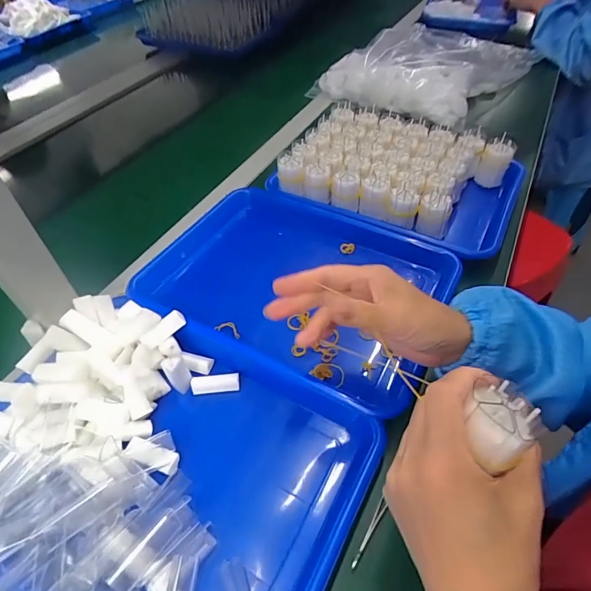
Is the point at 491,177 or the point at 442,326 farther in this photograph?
the point at 491,177

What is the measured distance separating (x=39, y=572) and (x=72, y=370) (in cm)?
17.6

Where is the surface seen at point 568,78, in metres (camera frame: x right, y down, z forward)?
(0.641, -0.509, 0.957)

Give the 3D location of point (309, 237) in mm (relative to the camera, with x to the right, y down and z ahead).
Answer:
(19, -79, 559)

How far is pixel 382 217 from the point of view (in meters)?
0.55

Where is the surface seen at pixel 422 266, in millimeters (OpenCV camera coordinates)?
(158, -36, 506)

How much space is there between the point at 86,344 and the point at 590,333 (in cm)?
48.7

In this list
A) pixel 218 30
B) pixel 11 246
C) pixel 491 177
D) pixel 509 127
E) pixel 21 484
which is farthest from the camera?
pixel 218 30

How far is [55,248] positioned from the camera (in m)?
2.11

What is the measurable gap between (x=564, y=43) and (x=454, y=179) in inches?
28.13

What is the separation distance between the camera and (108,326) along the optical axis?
430mm

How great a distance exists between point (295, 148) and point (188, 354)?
350mm

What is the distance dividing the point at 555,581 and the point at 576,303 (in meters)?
1.90

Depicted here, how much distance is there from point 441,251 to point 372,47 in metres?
0.60

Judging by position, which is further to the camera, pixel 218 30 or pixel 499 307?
pixel 218 30

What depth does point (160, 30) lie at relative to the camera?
1073mm

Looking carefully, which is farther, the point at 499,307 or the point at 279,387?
the point at 279,387

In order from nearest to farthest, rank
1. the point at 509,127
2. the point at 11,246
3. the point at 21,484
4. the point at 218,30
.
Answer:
the point at 21,484
the point at 11,246
the point at 509,127
the point at 218,30

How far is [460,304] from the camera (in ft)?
1.16

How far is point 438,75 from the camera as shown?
2.534 ft

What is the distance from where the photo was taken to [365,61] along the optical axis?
0.84 metres

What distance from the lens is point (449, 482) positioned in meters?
0.20

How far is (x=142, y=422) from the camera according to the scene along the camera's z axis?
37.5cm
